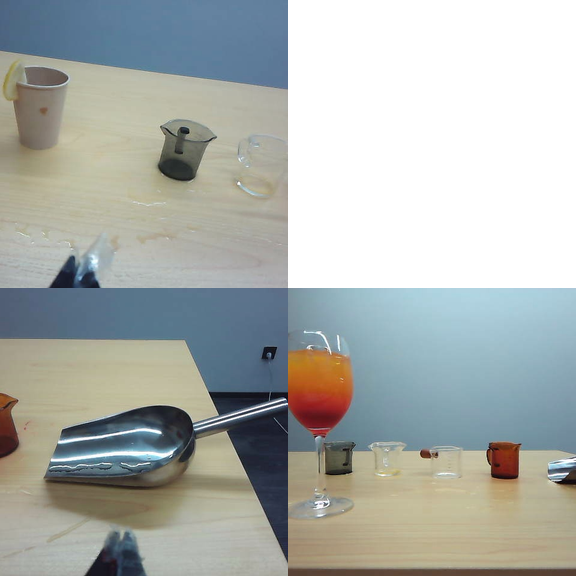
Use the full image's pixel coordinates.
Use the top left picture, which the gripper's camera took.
Along the approach direction, how far is the off-white paper cup located at [40, 107] past the fingertips? Give it in inches. Reply in plain English. Answer: 10.4 inches along the approach axis.
my fingertips and the lemon slice located at [14, 81], less than 6 inches apart? True or false? Answer: False
Does the off-white paper cup located at [40, 107] sit on the left-hand side of the gripper in this picture? True or false? Answer: True
